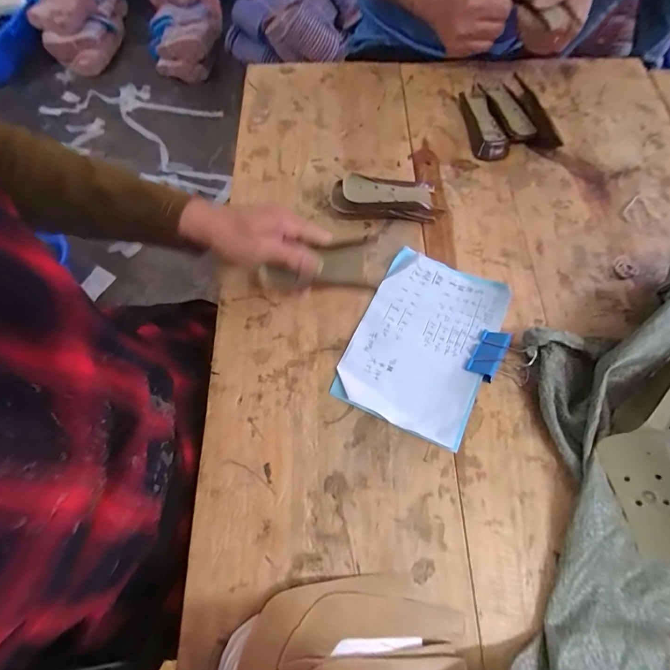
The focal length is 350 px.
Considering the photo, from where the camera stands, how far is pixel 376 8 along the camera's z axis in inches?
25.28

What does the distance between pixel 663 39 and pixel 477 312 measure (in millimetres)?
1991

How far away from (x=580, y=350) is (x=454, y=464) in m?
0.166

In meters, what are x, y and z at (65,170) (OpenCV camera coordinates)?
(-0.224, -0.136, 0.289)

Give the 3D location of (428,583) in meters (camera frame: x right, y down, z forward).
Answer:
(0.077, 0.206, 0.286)

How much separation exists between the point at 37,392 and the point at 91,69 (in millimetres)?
2002

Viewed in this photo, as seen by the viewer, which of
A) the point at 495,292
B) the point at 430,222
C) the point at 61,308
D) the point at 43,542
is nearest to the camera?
the point at 43,542

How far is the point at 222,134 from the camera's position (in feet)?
4.795

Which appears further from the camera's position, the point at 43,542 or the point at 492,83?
the point at 492,83

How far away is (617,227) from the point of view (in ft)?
1.405

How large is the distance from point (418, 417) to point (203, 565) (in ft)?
0.735

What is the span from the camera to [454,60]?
20.62 inches

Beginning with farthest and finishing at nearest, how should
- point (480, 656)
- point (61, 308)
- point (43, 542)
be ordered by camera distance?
1. point (480, 656)
2. point (61, 308)
3. point (43, 542)

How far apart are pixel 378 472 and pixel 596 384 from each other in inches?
8.19

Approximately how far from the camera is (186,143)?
4.977ft

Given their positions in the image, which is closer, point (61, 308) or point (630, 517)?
point (61, 308)

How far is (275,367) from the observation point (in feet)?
1.163

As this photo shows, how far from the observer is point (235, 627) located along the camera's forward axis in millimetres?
272

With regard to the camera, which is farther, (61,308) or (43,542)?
(61,308)

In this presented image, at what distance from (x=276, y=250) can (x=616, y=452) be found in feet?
1.118

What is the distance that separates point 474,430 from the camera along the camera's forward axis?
0.334 metres

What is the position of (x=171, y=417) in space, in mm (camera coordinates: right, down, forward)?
(-149, 75, 316)

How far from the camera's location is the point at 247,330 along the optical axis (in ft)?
1.208
